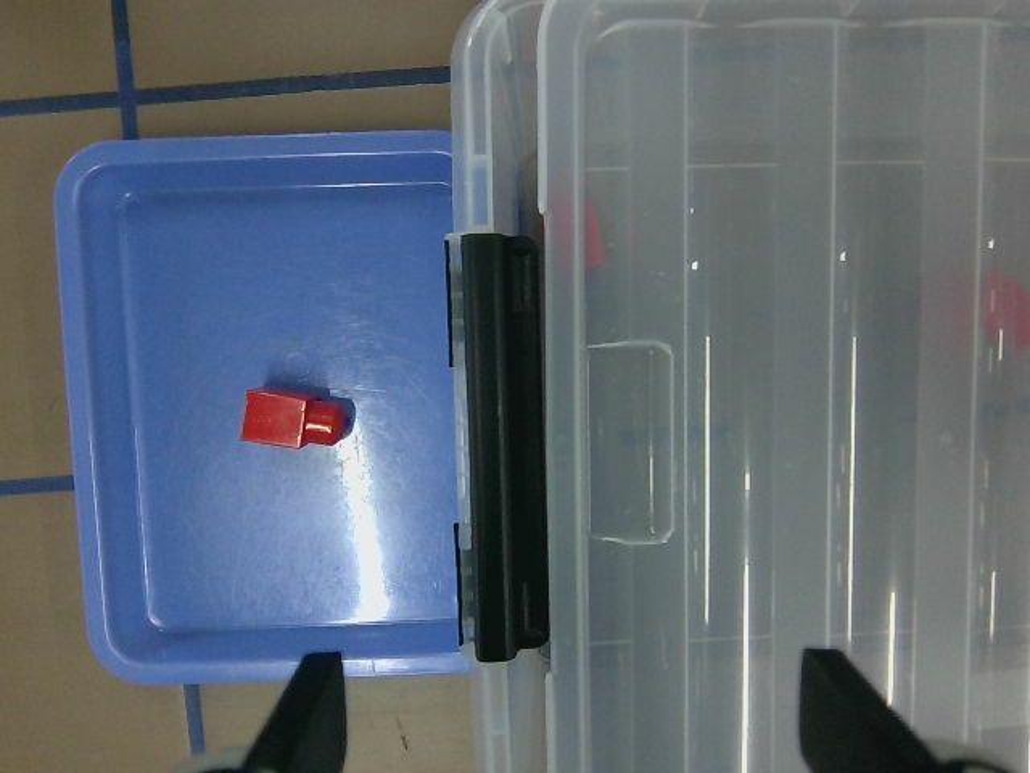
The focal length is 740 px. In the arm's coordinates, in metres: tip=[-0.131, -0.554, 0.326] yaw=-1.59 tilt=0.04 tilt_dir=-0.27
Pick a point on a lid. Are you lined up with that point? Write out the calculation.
Lid: pixel (237, 264)
Where the gripper would land: (544, 499)
Error right in the picture ≈ -0.187 m
Error up in the picture ≈ 0.117 m
Picture right, in the arm's axes = (cos(yaw), sin(yaw)) = (cos(-1.59), sin(-1.59)) = (-0.019, -1.000)
Picture up, in the arm's axes = (-sin(yaw), cos(yaw)) = (1.000, -0.019)
Move = error right * picture right + error up * picture up = -0.187 * (-0.019, -1.000) + 0.117 * (1.000, -0.019) = (0.121, 0.185) m
Goal = tip + move = (-0.131, -0.554) + (0.121, 0.185) = (-0.010, -0.369) m
Length of the move = sqrt(0.121^2 + 0.185^2) = 0.221 m
Lined up (within 0.02 m)? 0.221 >= 0.02, so no
